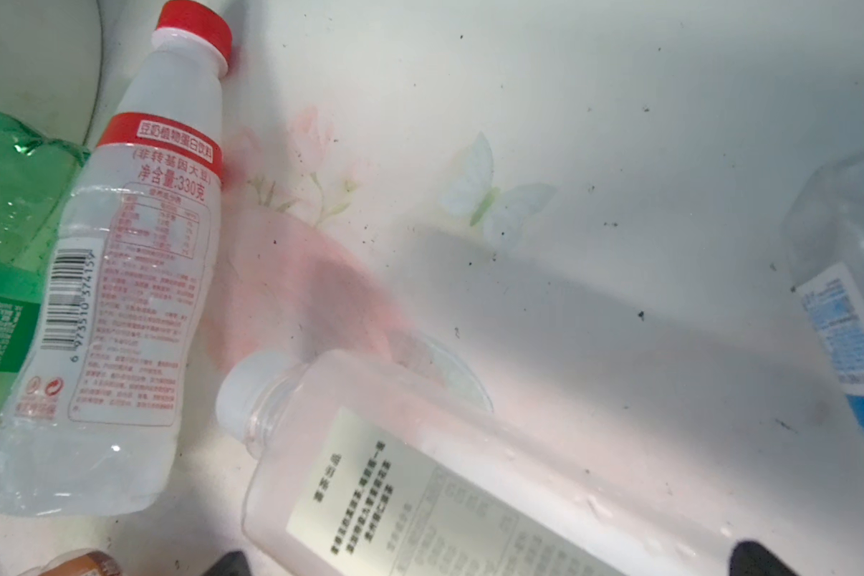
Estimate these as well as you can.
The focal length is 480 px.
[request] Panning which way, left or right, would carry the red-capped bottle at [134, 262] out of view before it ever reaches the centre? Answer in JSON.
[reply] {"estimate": "right"}
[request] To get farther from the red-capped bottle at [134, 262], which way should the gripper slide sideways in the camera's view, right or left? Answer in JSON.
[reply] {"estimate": "right"}
